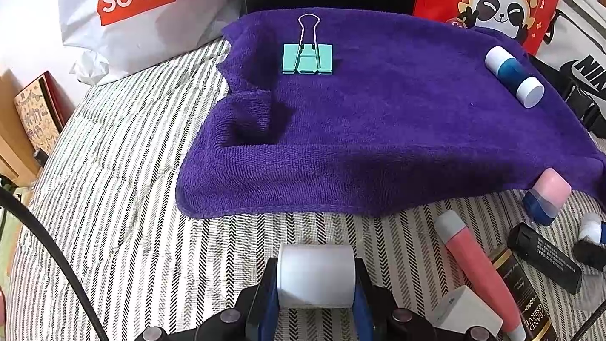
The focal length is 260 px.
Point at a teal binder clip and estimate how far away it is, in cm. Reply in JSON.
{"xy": [301, 58], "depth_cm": 19.5}
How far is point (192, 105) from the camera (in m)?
0.191
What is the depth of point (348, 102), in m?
0.182
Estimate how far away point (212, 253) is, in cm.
12.8
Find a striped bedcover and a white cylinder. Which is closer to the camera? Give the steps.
Striped bedcover: pixel (149, 264), depth ≈ 12.3 cm
White cylinder: pixel (315, 276), depth ≈ 9.9 cm
Comparison: 9.9 < 12.3
Closer: white cylinder
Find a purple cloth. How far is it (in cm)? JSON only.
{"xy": [412, 122], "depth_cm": 17.4}
